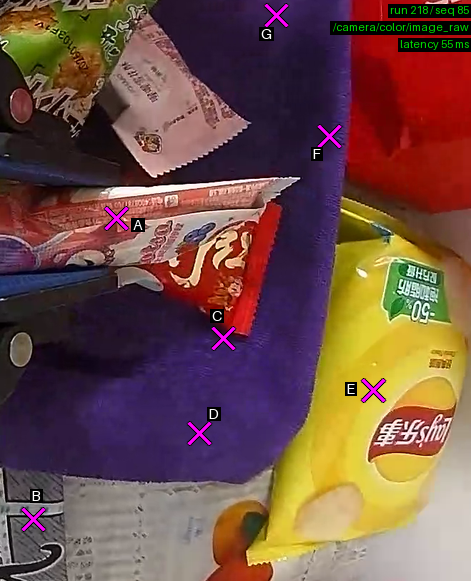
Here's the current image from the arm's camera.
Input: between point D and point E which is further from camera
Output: Point E.
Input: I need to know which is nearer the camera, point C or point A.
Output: Point A.
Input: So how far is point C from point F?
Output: 97 mm.
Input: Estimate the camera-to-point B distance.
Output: 143 mm.
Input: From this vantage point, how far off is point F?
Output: 179 mm.
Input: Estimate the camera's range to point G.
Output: 190 mm.
